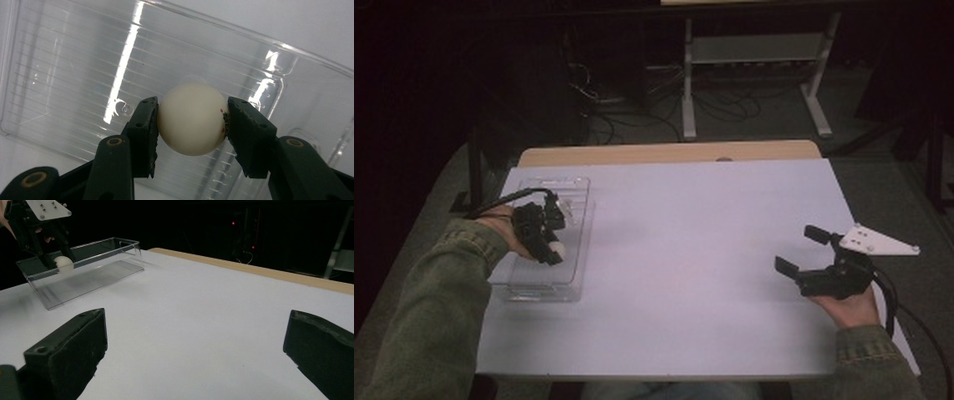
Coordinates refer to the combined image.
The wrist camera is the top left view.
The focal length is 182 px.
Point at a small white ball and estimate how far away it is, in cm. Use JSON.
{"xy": [192, 119], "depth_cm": 7.7}
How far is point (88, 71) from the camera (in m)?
0.175
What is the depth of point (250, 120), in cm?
6.8
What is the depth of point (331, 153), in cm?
17.1
